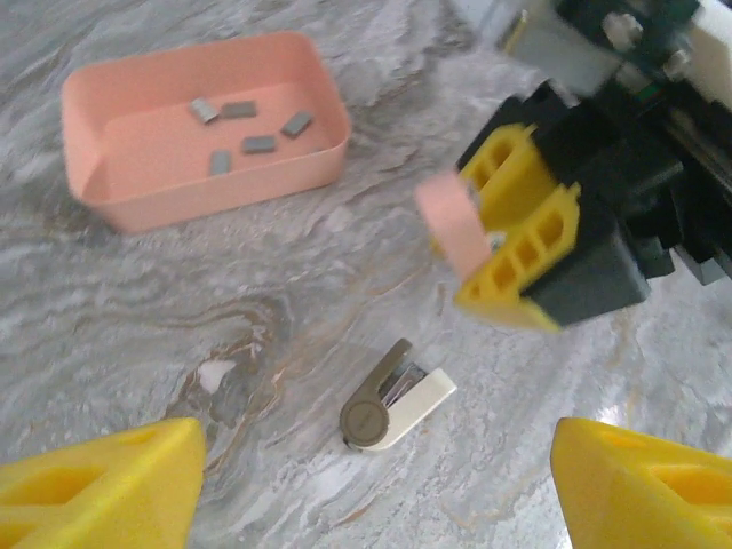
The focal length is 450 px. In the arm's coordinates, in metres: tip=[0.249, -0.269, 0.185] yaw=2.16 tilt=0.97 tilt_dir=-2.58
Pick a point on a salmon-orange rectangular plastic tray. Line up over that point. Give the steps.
Salmon-orange rectangular plastic tray: pixel (138, 151)
Spot straight below the gripper: (367, 499)
Offset right in the picture ≈ -0.177 m
Offset up in the picture ≈ 0.235 m
Picture right, in the arm's axes = (cos(yaw), sin(yaw)) = (cos(2.16), sin(2.16)) = (-0.556, 0.831)
Picture up, in the arm's axes = (-sin(yaw), cos(yaw)) = (-0.831, -0.556)
Move = offset right · picture right + offset up · picture up = -0.177 · (-0.556, 0.831) + 0.235 · (-0.831, -0.556) = (-0.097, -0.278) m
Goal = tip + move = (0.249, -0.269) + (-0.097, -0.278) = (0.152, -0.547) m
Length of the move = √((-0.097)² + (-0.278)²) = 0.294 m
Already lined up (within 0.02 m)? 0.294 ≥ 0.02, so no
